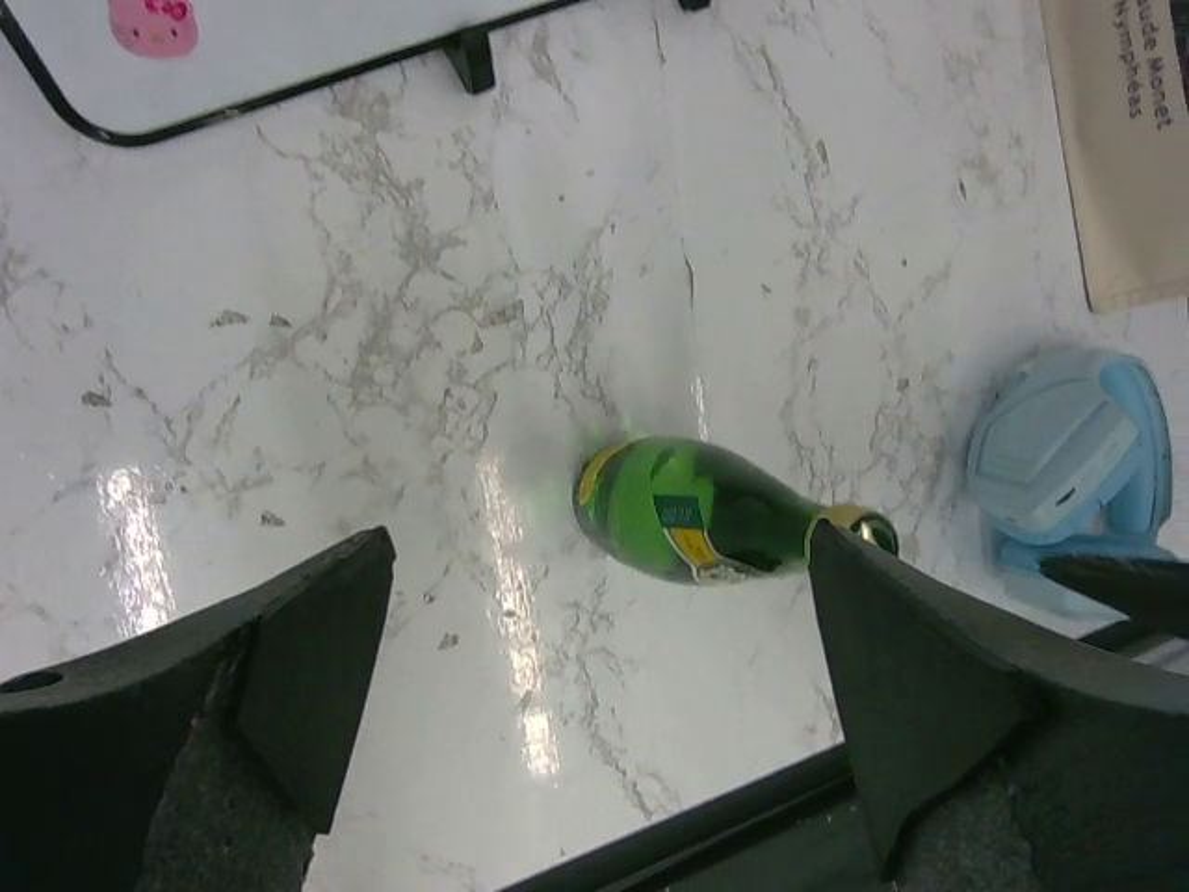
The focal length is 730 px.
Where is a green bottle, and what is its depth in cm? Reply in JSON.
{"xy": [679, 510], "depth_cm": 30.4}
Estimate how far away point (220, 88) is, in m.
0.289
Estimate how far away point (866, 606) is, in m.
0.113
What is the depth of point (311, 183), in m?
0.332
